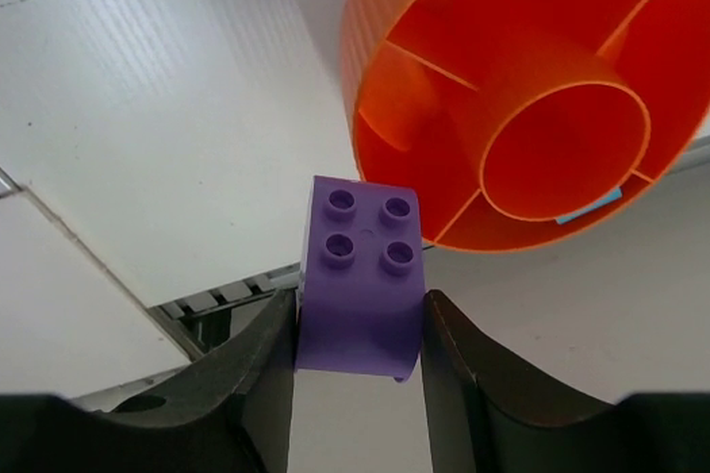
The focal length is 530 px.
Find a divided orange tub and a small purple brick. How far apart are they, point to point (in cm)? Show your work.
Divided orange tub: pixel (537, 42), depth ~ 19.9 cm
Small purple brick: pixel (363, 272), depth ~ 13.7 cm
Difference across the image ~ 10.4 cm
Depth difference = 19.9 - 13.7 = 6.2 cm
Straight-line distance = sqrt(difference across the image**2 + depth difference**2) = sqrt(10.4**2 + 6.2**2) = 12.1 cm
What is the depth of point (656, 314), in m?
0.357
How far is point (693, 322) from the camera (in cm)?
34.6
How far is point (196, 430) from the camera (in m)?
0.057
